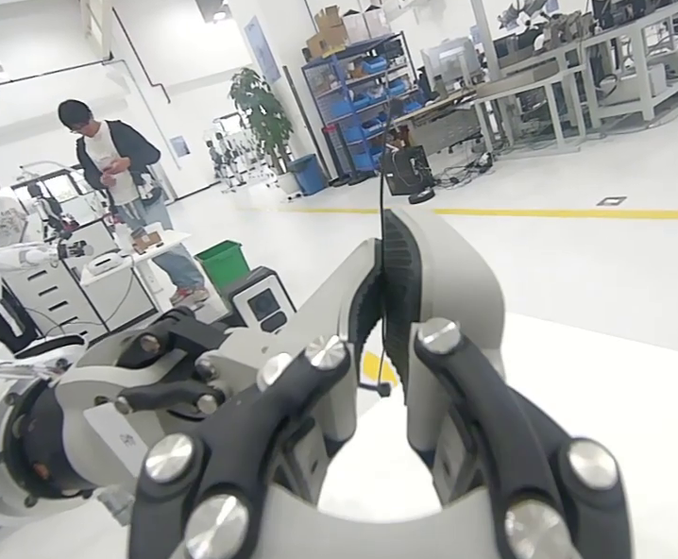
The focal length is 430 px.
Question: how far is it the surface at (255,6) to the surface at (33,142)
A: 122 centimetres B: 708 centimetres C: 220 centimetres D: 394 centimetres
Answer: D

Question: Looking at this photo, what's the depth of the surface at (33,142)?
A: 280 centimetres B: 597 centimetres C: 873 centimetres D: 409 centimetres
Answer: B

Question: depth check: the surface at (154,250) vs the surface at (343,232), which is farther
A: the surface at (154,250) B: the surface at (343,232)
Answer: B

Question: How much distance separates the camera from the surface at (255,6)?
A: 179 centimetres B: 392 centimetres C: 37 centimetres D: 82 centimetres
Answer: B

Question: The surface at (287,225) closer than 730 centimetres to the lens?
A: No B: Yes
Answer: B

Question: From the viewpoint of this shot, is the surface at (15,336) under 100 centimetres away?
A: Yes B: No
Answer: B

